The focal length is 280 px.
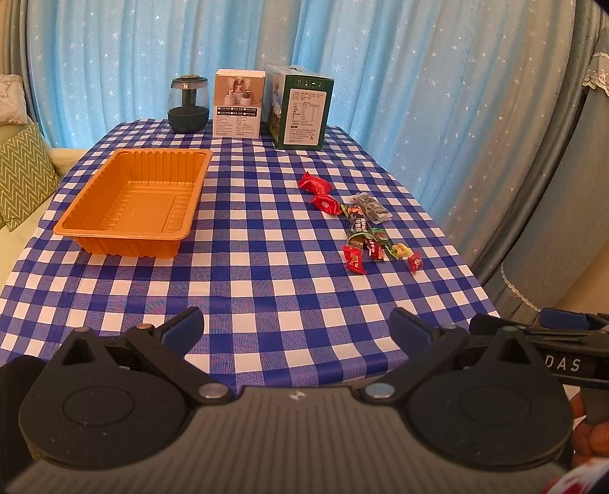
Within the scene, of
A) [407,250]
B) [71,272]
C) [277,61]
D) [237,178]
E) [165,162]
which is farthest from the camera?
[277,61]

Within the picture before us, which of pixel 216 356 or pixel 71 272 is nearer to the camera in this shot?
pixel 216 356

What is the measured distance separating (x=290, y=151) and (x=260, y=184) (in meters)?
0.192

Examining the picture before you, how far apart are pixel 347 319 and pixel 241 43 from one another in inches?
39.69

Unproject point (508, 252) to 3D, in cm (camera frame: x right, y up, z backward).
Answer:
(105.5, -6.1, -113.4)

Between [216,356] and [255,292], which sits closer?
[216,356]

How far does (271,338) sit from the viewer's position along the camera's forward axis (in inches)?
12.33

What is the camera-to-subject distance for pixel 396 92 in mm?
891

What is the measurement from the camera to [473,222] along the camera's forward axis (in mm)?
1200

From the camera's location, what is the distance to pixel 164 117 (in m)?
0.999

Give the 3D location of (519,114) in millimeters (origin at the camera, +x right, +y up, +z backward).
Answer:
(946, 536, -842)

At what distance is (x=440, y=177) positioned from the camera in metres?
1.097

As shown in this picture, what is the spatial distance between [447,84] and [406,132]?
261mm

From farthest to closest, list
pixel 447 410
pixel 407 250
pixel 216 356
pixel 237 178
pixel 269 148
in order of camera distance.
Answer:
pixel 269 148 → pixel 237 178 → pixel 407 250 → pixel 216 356 → pixel 447 410

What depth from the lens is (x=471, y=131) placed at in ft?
3.143

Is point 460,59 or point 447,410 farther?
point 460,59

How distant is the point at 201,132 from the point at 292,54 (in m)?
0.407

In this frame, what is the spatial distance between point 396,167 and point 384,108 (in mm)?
255

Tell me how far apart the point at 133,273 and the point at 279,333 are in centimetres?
21.9

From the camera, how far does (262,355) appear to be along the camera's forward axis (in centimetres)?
29.4

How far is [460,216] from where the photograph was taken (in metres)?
1.243

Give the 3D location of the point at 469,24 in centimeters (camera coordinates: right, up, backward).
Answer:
(61.6, 77.1, -64.7)

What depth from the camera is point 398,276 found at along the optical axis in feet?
1.383
